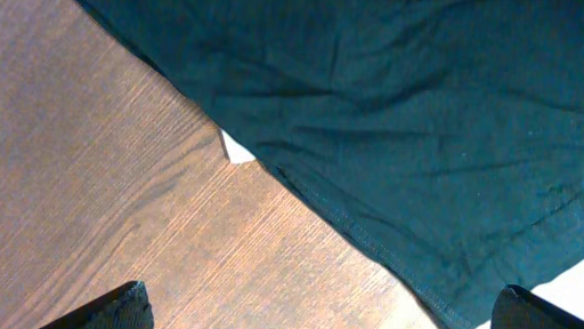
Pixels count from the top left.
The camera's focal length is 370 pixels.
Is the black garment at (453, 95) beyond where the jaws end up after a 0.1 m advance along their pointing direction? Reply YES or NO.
YES

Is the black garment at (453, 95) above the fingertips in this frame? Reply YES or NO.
YES

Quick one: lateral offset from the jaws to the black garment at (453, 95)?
10.7 cm to the right

